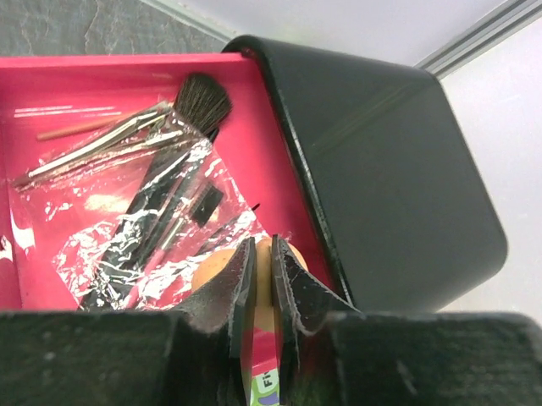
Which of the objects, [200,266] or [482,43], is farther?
[482,43]

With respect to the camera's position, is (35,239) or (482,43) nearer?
(35,239)

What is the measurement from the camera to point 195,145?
19.9 cm

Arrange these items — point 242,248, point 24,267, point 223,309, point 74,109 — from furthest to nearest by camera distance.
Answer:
point 74,109 > point 24,267 > point 242,248 > point 223,309

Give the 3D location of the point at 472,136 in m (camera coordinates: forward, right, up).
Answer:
(0.499, 0.274, 0.091)

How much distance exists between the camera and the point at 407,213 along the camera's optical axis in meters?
0.222

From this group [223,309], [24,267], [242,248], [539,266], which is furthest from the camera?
[539,266]

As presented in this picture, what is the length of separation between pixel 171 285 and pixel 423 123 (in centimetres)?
20.8

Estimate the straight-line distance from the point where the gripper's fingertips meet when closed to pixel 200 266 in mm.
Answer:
39

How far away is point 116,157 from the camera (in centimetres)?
19.3

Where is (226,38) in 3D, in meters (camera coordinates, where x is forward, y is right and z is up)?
(0.458, -0.056, 0.207)

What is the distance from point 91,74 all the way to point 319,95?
12.4 cm

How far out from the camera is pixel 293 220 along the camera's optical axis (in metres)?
0.217

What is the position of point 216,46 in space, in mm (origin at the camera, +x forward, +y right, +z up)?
(439, -66, 189)

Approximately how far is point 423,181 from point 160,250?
0.172 meters

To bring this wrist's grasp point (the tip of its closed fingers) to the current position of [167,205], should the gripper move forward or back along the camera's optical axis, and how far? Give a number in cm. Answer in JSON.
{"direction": "forward", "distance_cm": 4.8}

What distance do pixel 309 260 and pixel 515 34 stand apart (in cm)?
47.8

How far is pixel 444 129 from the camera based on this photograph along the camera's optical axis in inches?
11.12

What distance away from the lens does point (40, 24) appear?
1.057ft

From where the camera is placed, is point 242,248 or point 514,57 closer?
point 242,248

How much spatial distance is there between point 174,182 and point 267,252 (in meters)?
0.086

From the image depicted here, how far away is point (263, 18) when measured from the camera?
1.642ft

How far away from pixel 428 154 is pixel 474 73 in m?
0.348

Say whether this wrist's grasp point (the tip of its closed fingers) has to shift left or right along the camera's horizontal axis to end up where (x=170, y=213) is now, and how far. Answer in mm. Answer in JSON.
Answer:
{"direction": "left", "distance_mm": 51}

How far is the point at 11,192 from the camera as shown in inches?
7.07

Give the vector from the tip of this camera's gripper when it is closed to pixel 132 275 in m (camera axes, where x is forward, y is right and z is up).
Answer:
(0.034, -0.067, -0.019)

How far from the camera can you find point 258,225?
21.9 cm
